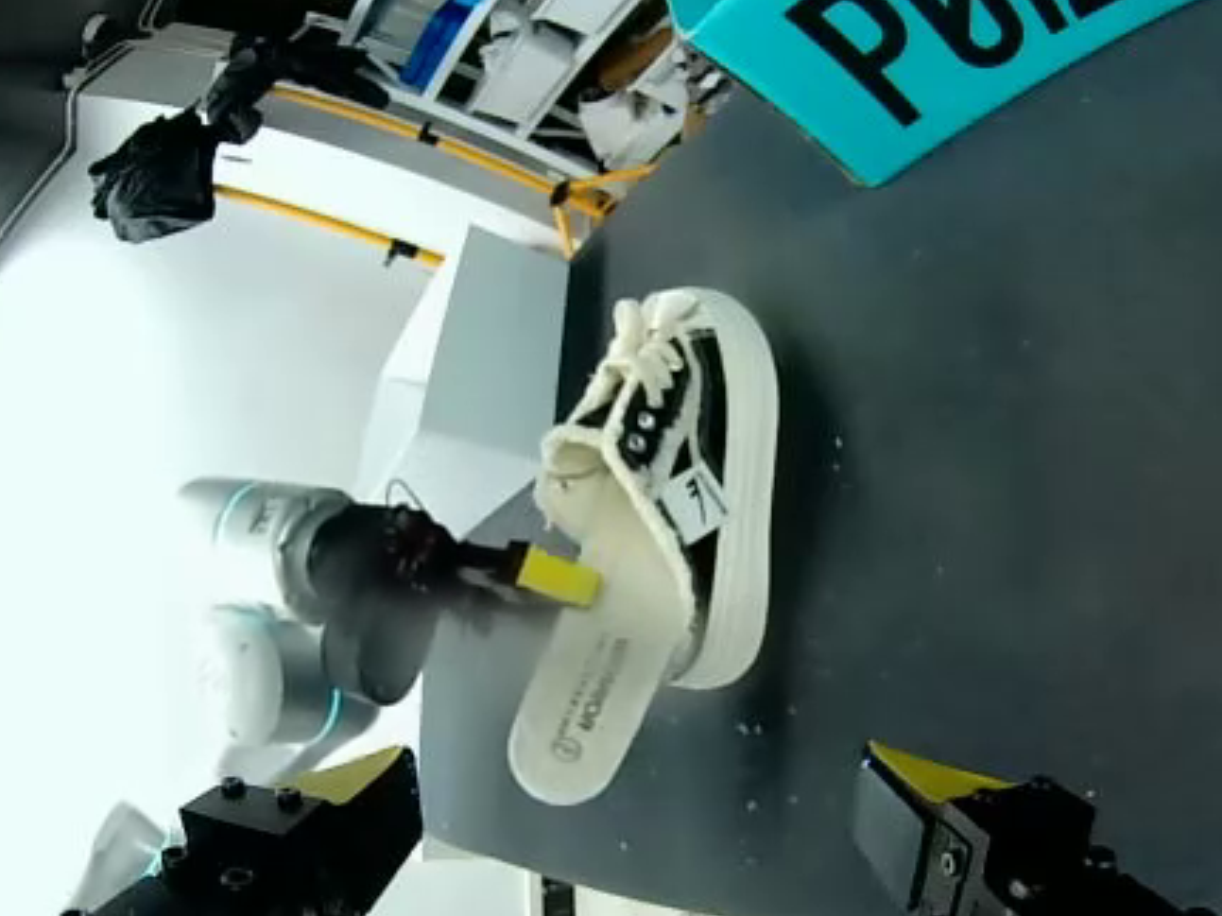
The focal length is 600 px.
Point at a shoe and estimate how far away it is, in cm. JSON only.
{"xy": [664, 458], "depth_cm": 31.2}
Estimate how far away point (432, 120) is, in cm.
184.7
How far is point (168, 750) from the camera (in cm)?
114.4
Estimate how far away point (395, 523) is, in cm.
32.2
